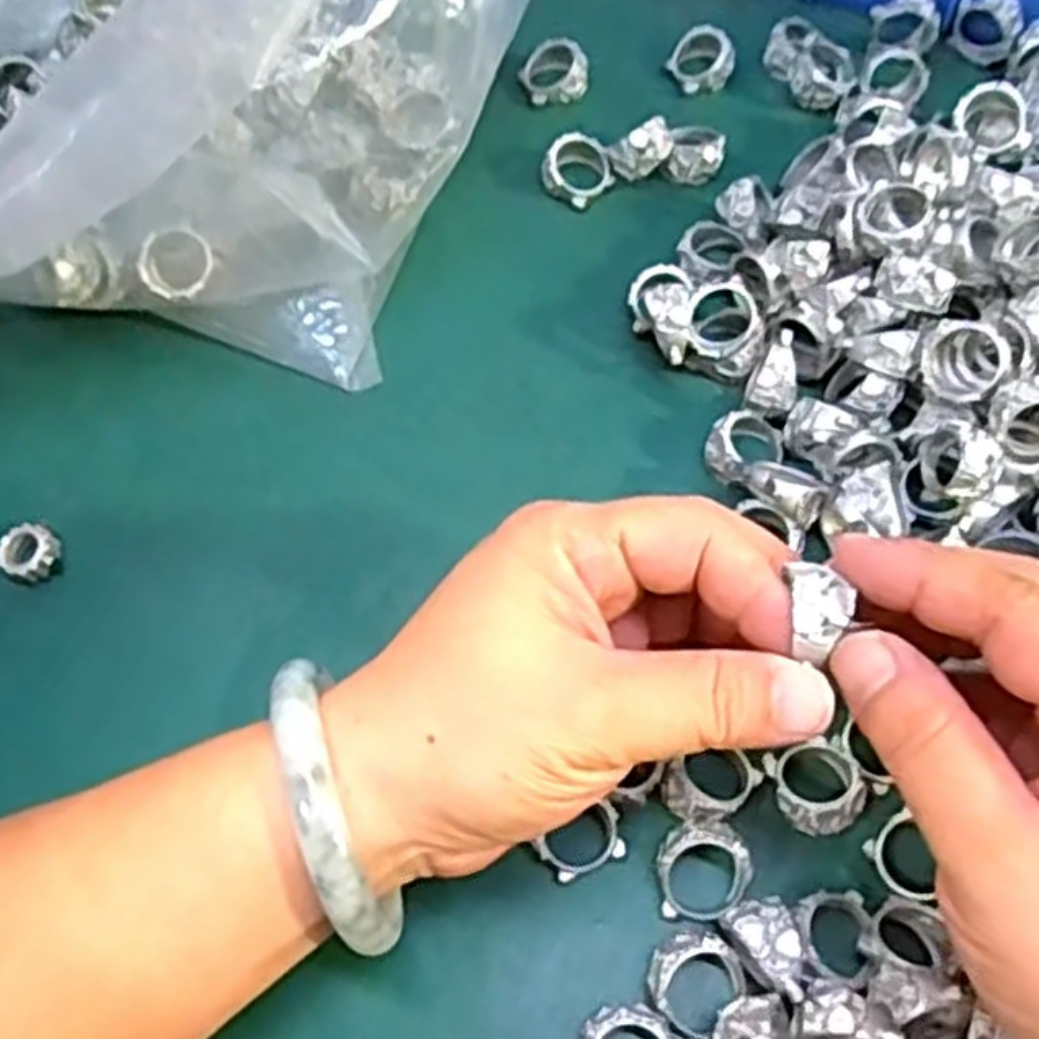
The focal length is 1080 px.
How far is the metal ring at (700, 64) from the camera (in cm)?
42.4
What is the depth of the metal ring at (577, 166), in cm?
39.8
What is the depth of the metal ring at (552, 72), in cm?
42.3
